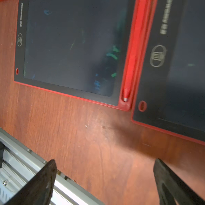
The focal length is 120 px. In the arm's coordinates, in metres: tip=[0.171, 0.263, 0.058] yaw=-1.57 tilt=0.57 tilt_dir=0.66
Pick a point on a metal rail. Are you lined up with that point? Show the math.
Metal rail: pixel (18, 159)
Going straight down, the gripper lands at: (122, 144)
Error right in the picture ≈ -0.209 m
Error up in the picture ≈ -0.062 m
Picture right, in the arm's axes = (cos(yaw), sin(yaw)) = (cos(-1.57), sin(-1.57)) = (0.001, -1.000)
Picture up, in the arm's axes = (-sin(yaw), cos(yaw)) = (1.000, 0.001)
Move = error right × picture right + error up × picture up = -0.209 × (0.001, -1.000) + (-0.062) × (1.000, 0.001) = (-0.062, 0.209) m
Goal = tip + move = (0.171, 0.263) + (-0.062, 0.209) = (0.109, 0.472) m
Length of the move = √((-0.062)² + 0.209²) = 0.218 m
Lined up (within 0.02 m)? 0.218 ≥ 0.02, so no
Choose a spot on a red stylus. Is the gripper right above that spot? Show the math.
Red stylus: pixel (133, 54)
Going straight down, the gripper lands at: (122, 144)
Error right in the picture ≈ 0.013 m
Error up in the picture ≈ 0.099 m
Picture right, in the arm's axes = (cos(yaw), sin(yaw)) = (cos(-1.57), sin(-1.57)) = (0.001, -1.000)
Picture up, in the arm's axes = (-sin(yaw), cos(yaw)) = (1.000, 0.001)
Move = error right × picture right + error up × picture up = 0.013 × (0.001, -1.000) + 0.099 × (1.000, 0.001) = (0.099, -0.013) m
Goal = tip + move = (0.171, 0.263) + (0.099, -0.013) = (0.270, 0.250) m
Length of the move = √(0.099² + (-0.013)²) = 0.100 m
Lined up (within 0.02 m)? 0.100 ≥ 0.02, so no
